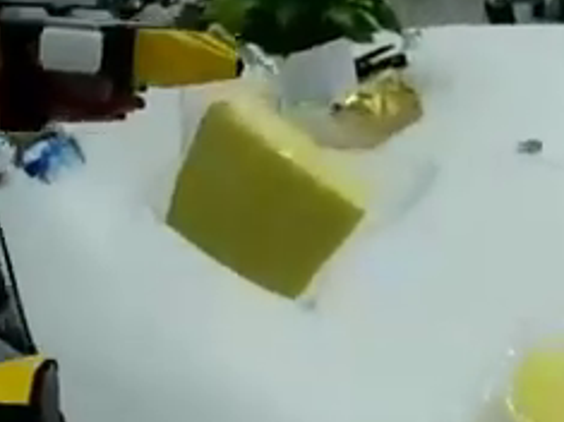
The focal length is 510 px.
Prompt: Looking at the bagged yellow block, how wide is it? [cm]
Response: 8.6 cm.

Prompt: distance from the bagged yellow block at (265, 197) to the bagged yellow disc at (536, 404)? [cm]
Response: 20.8 cm.

